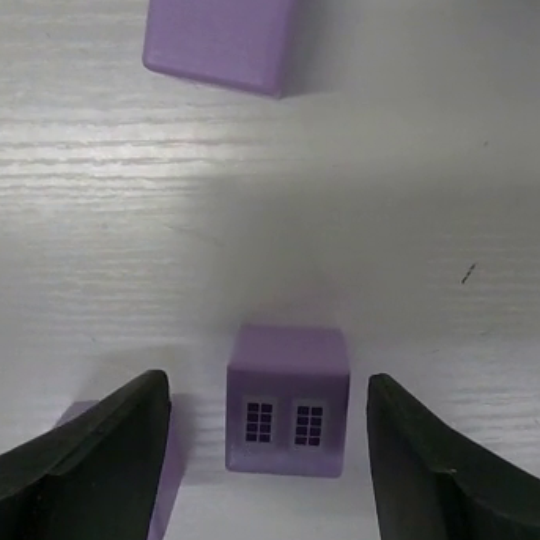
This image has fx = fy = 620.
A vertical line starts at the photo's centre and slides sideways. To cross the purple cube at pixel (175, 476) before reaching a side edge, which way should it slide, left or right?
left

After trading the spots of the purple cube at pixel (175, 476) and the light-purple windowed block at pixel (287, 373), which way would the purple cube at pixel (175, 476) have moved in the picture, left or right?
right

